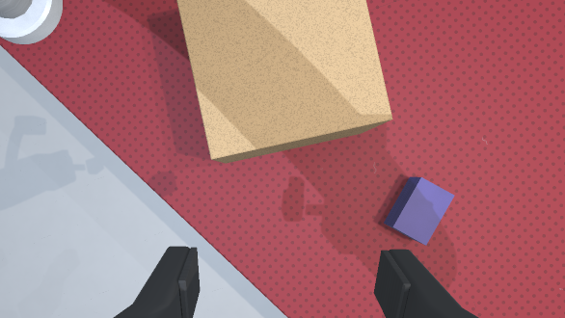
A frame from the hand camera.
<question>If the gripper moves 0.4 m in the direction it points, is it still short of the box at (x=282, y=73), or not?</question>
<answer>nope</answer>
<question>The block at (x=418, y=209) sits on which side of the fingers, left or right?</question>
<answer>right</answer>
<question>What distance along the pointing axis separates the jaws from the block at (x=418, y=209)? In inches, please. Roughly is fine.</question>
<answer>roughly 8 in</answer>
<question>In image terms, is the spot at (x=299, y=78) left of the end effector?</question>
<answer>nope</answer>
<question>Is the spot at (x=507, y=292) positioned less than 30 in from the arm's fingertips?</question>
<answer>yep</answer>
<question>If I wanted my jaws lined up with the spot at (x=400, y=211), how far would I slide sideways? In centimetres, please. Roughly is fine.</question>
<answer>right: 13 cm</answer>
